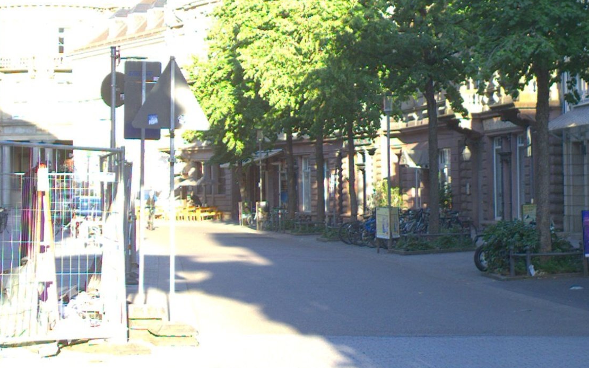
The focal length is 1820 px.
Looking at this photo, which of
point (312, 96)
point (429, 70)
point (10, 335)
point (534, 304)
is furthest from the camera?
point (312, 96)

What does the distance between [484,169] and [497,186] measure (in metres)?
2.35

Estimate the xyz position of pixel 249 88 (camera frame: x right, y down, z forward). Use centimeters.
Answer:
(-193, -405, 7730)

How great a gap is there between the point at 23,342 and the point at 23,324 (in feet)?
0.57

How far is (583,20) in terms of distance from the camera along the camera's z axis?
34.0 meters

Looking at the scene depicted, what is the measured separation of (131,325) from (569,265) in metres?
18.8

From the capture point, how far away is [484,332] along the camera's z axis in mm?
21280

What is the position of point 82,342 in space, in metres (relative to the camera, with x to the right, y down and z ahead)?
(-2.18, 1.62, 18.72)

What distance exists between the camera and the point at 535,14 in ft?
110

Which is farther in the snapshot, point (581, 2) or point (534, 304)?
point (581, 2)

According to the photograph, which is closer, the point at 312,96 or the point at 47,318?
the point at 47,318

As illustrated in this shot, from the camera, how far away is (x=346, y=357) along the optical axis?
58.4ft

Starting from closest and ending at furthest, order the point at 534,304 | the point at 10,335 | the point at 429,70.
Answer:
the point at 10,335
the point at 534,304
the point at 429,70

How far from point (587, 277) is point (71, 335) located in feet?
60.6

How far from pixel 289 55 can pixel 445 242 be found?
618 inches

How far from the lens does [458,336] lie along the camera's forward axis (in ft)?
68.1

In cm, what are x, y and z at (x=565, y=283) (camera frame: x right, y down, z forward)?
(487, 178, 3278)

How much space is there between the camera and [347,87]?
61052 millimetres

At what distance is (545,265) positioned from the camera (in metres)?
35.2

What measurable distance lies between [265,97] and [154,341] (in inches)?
2316

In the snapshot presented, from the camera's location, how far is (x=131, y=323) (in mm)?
17757

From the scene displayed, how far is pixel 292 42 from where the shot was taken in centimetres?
6345
